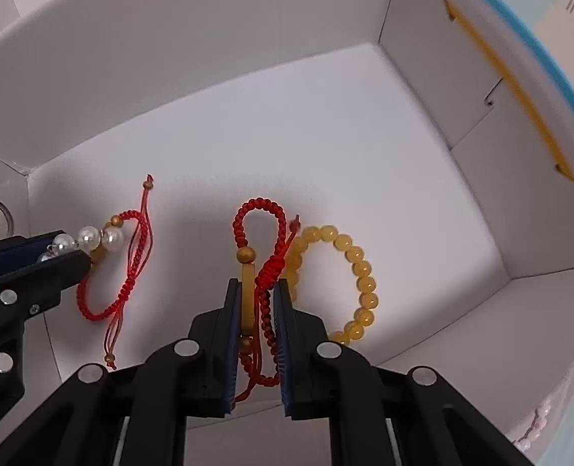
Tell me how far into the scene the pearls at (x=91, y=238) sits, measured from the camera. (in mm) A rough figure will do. 130 millimeters
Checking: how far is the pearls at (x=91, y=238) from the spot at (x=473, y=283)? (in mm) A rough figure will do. 232 millimeters
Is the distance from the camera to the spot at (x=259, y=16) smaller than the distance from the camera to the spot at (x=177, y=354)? nope
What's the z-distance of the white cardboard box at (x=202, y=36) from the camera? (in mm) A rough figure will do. 164 millimeters
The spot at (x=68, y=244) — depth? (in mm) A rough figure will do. 118 millimeters
